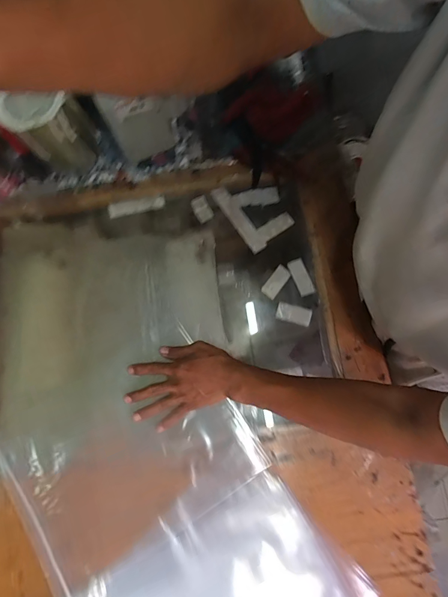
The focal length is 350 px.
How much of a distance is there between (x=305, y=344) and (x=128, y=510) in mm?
374

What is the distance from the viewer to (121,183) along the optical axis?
0.64m

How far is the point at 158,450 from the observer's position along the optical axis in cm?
54.4

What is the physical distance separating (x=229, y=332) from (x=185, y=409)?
0.14 m

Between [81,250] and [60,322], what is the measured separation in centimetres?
12.9

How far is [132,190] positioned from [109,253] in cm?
12.7

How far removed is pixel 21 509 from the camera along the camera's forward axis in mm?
526

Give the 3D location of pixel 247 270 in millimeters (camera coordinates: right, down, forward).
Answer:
(41, -48, 599)

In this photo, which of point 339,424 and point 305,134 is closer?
point 339,424

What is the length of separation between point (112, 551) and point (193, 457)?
176 mm

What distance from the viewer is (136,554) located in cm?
51.4

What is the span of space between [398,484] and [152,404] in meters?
0.39

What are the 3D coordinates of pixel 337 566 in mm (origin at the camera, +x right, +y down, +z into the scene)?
(162, 380, 496)

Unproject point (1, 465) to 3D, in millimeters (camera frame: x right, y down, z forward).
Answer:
(-346, 259, 542)

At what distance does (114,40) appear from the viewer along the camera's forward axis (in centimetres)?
21.5

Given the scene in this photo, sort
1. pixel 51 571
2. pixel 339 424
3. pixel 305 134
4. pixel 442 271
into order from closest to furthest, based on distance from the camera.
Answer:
pixel 442 271 < pixel 339 424 < pixel 51 571 < pixel 305 134

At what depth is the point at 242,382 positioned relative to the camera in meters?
0.48

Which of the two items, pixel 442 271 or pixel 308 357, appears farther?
pixel 308 357

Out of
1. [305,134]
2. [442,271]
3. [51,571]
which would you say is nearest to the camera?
[442,271]

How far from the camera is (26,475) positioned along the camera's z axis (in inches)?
21.16

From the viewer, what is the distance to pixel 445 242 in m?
0.28

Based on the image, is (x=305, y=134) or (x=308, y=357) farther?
(x=305, y=134)

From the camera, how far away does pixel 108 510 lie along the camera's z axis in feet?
1.74
